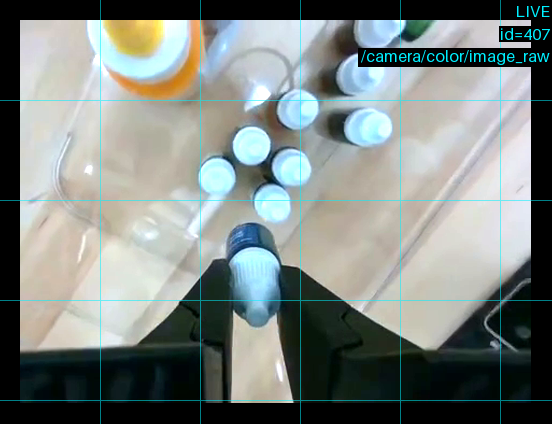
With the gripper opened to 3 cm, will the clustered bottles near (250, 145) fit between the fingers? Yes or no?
yes
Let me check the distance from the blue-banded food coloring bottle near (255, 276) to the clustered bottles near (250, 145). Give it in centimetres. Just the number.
8.0
